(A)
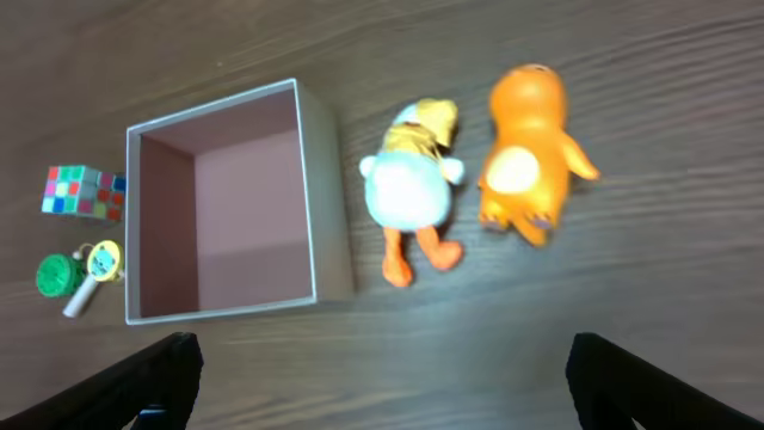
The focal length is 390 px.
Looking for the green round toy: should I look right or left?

left

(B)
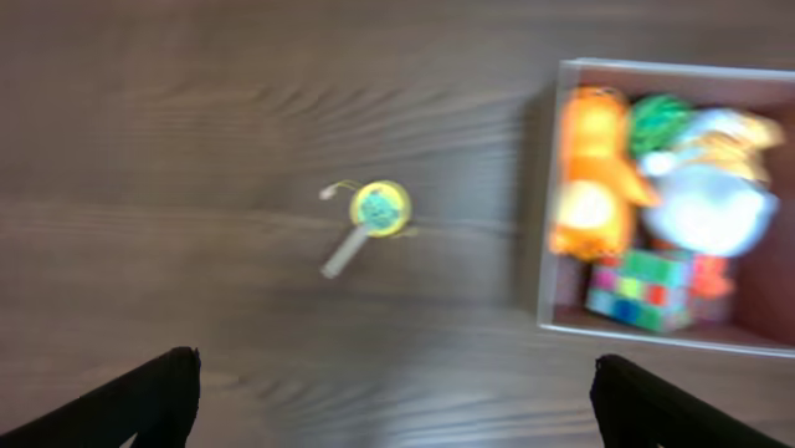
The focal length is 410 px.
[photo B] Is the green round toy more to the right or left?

right

